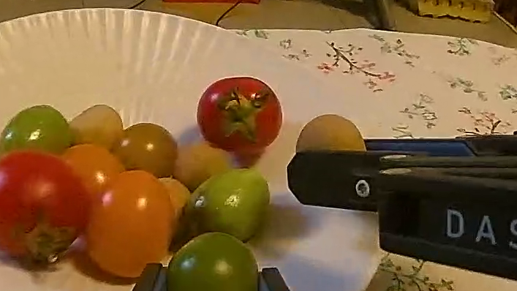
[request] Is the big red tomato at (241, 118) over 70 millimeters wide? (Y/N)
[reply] N
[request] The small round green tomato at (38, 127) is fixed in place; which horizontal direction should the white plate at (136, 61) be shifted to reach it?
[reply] left
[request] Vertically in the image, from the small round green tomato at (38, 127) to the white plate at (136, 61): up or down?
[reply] up
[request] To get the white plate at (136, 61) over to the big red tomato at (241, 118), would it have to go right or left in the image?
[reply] right
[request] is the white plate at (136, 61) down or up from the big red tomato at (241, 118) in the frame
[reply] up
